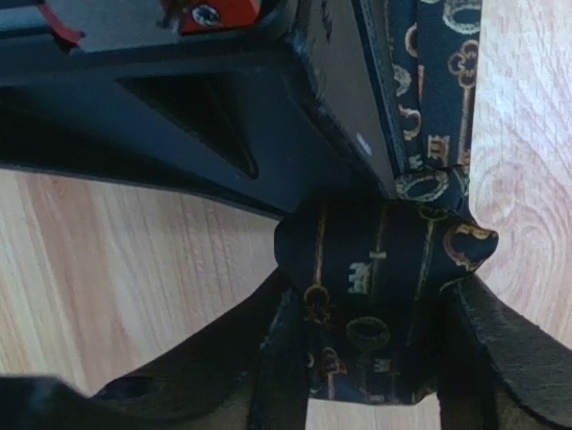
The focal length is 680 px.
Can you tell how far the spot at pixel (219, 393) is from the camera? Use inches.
2.9 in
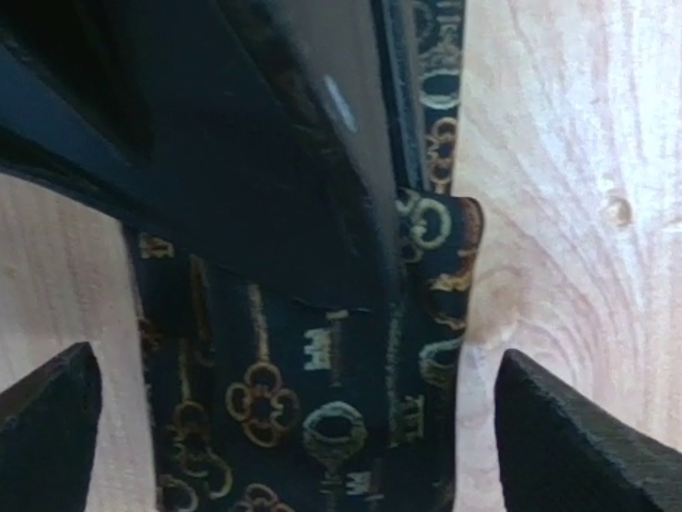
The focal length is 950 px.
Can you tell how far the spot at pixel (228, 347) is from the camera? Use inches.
4.9 in
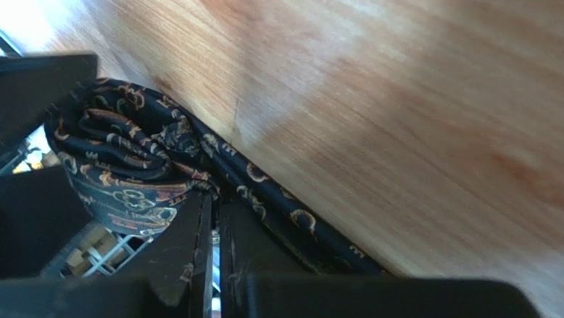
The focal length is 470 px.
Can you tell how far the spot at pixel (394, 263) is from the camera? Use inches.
4.1 in
